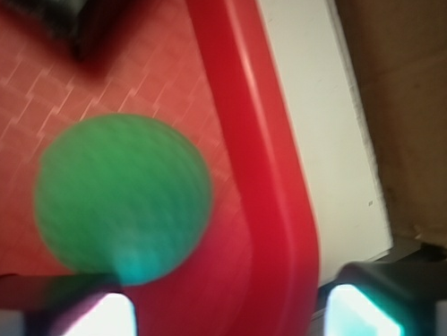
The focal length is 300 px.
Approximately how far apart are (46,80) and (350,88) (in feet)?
0.364

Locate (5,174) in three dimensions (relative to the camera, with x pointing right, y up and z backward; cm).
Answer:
(-6.3, -0.1, -8.0)

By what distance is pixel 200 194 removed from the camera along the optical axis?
94 mm

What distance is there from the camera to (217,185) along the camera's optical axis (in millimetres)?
99

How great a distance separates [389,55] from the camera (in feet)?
0.365

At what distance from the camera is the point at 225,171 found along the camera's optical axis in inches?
3.96

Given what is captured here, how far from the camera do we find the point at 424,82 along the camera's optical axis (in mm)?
104

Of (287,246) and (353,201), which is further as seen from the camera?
(353,201)

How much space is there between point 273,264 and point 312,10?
0.098 m

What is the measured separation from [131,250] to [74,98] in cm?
4.8

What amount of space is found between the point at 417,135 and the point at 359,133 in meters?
0.021

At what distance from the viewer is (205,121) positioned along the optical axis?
99 mm

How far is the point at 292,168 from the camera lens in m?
0.088

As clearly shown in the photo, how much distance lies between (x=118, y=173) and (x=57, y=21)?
42mm

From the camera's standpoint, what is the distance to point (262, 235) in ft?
0.313

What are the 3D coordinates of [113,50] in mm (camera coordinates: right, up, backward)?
(-34, 36, -91)

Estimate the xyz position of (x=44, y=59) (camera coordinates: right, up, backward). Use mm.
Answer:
(-53, 32, -85)

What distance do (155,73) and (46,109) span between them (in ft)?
0.113

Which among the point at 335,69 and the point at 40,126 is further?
the point at 335,69

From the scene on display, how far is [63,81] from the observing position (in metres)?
0.086
